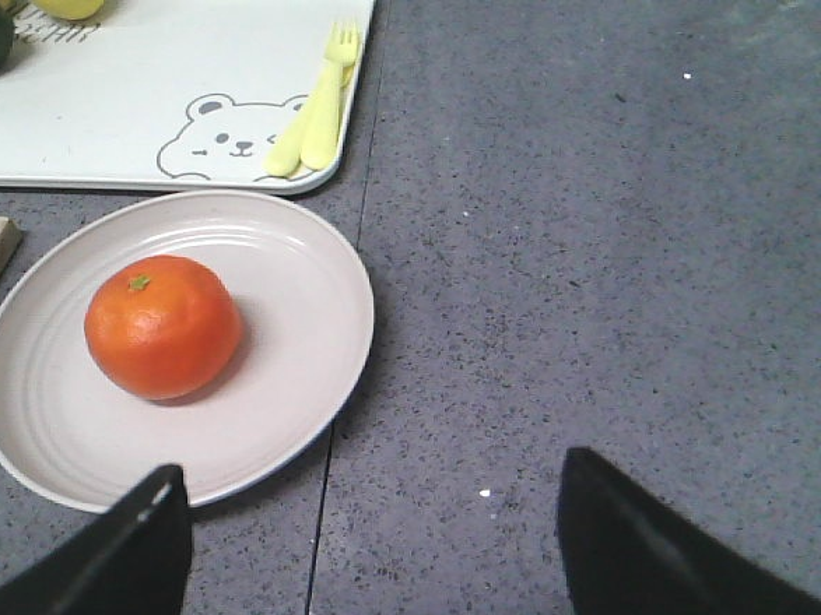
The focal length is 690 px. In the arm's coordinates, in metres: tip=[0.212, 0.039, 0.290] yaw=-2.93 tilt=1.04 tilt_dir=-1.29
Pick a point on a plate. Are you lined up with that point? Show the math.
Plate: pixel (73, 436)
Spot straight below the gripper: below the image
Offset right in the image ≈ -0.171 m
Offset up in the image ≈ 0.122 m
Image right, in the arm's axes = (cos(yaw), sin(yaw)) = (cos(-2.93), sin(-2.93)) = (-0.978, -0.210)
Image up, in the arm's axes = (-sin(yaw), cos(yaw)) = (0.210, -0.978)
Move = offset right * image right + offset up * image up = -0.171 * (-0.978, -0.210) + 0.122 * (0.210, -0.978) = (0.193, -0.083) m
Goal = tip + move = (0.212, 0.039) + (0.193, -0.083) = (0.405, -0.044) m
Length of the move = sqrt(0.193^2 + (-0.083)^2) = 0.210 m
Lined up (within 0.02 m)? 0.210 >= 0.02, so no
